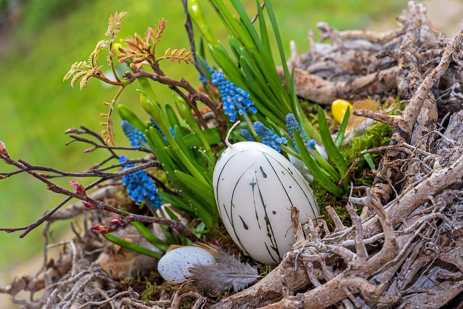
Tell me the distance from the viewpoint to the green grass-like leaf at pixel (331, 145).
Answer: 47 centimeters.
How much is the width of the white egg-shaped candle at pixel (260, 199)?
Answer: 6 centimeters.
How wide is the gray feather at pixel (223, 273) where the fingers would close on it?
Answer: 3 centimeters.
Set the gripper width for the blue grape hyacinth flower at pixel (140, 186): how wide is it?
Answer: 2 centimeters.
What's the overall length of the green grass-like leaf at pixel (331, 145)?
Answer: 6 centimeters.
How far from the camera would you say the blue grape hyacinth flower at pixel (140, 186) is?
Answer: 50 centimeters.
